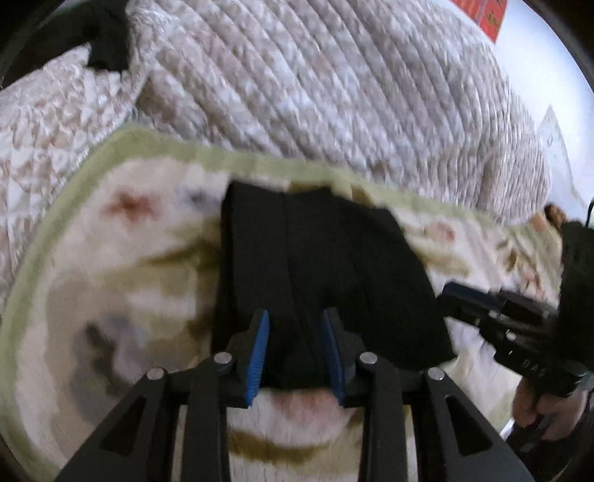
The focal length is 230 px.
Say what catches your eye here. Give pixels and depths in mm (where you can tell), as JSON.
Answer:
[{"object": "floral blanket", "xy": [123, 281], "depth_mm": 143}, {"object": "quilted beige bedspread", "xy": [334, 85], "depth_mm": 311}, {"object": "black pants", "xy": [319, 267], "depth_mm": 183}, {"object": "red wall hanging", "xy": [493, 14]}]

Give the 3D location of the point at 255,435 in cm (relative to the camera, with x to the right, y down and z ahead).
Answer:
(-2.5, 12.1, 11.5)

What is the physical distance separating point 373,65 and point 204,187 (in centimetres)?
36.3

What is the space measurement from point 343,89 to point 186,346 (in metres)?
0.429

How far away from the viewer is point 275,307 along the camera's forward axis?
0.491ft

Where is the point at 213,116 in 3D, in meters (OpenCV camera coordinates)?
(-0.129, -0.224, 0.304)

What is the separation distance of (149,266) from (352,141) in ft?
1.251

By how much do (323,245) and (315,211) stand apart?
0.138 ft

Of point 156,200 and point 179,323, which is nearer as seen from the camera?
point 179,323

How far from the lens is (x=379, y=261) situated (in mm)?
197

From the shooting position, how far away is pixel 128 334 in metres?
0.123

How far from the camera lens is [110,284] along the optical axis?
136mm

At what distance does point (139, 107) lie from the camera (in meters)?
0.265

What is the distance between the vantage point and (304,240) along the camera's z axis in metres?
0.195

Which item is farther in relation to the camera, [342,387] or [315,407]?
[315,407]

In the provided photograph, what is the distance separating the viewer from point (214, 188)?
256 millimetres

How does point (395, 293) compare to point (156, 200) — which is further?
point (156, 200)

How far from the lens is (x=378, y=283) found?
18.4 cm
